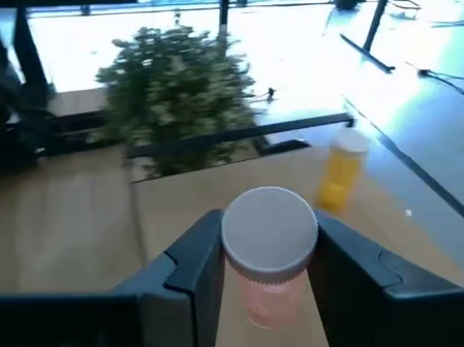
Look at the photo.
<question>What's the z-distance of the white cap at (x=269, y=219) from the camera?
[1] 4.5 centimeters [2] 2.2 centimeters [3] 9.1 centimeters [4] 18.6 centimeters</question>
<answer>[3]</answer>
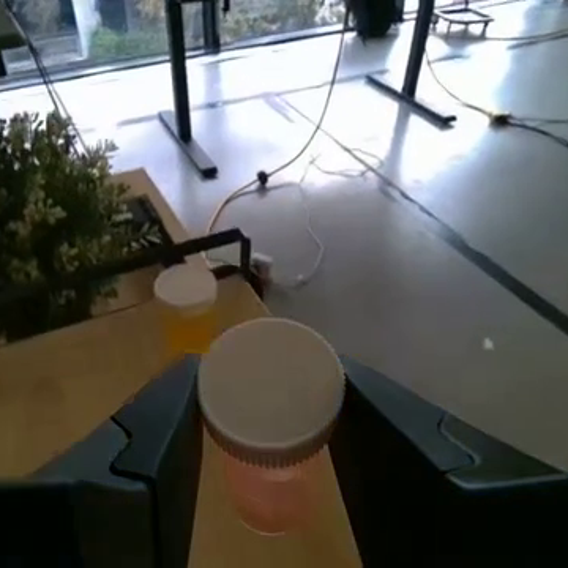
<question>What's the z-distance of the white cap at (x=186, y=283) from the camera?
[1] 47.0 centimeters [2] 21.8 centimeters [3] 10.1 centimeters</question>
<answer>[2]</answer>
